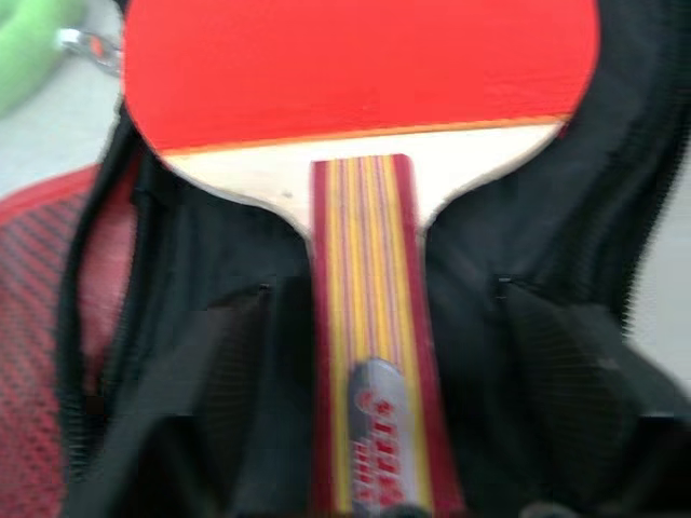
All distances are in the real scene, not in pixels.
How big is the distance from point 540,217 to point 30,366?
15.3cm

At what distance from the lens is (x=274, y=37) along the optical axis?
122 millimetres

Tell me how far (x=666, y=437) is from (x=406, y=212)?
0.07 metres

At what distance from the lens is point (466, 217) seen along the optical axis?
12.2cm

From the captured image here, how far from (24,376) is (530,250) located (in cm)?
14.9

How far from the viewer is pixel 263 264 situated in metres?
0.13

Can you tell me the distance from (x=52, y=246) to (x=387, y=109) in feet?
0.37

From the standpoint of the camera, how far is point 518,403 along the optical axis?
9.9cm

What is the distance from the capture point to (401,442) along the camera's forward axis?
8.4 centimetres

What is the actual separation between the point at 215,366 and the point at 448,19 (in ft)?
0.37

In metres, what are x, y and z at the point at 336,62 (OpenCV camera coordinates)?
(-0.001, -0.056, 0.120)

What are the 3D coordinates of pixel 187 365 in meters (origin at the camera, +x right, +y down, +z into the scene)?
(-0.024, 0.017, 0.068)

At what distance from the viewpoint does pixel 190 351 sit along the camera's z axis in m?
0.07

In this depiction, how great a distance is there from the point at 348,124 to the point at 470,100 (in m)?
0.03

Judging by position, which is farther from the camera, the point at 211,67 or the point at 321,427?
the point at 211,67

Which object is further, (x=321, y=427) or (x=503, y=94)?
(x=503, y=94)

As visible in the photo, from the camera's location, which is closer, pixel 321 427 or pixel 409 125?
pixel 321 427

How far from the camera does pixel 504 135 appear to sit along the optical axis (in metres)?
0.11

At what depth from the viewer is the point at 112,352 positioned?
0.12 m

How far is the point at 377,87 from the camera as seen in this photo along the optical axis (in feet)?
0.38

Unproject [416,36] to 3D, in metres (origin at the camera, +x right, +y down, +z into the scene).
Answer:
(0.021, -0.063, 0.119)
